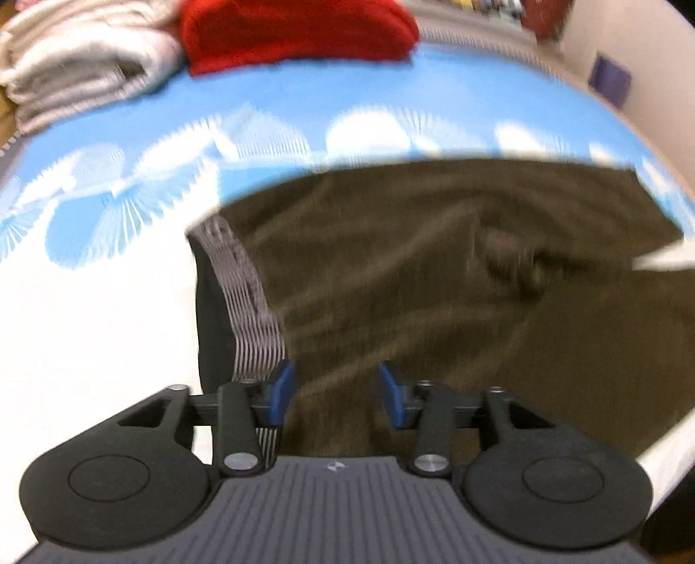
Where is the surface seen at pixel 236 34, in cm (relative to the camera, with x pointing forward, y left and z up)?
(53.3, 23.2, 58.4)

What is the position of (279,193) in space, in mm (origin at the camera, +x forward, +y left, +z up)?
(336, 64, 104)

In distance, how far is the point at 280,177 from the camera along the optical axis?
381mm

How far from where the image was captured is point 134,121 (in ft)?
1.598

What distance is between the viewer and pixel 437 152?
440mm

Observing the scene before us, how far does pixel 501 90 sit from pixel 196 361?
91.4cm

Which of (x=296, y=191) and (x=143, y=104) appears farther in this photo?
(x=143, y=104)

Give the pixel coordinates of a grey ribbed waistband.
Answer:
(247, 303)

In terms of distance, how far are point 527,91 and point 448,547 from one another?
1.051 m

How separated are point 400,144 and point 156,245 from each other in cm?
36.6

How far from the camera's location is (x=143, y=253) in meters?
0.306

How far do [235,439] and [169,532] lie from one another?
0.033 m

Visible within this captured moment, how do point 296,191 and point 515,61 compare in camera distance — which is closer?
point 296,191

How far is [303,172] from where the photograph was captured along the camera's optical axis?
1.275ft

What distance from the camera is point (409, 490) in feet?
0.173

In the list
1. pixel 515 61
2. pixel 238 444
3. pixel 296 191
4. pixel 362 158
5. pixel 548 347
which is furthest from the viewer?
pixel 515 61

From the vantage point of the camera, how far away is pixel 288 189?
34.1 centimetres

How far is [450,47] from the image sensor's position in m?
0.861
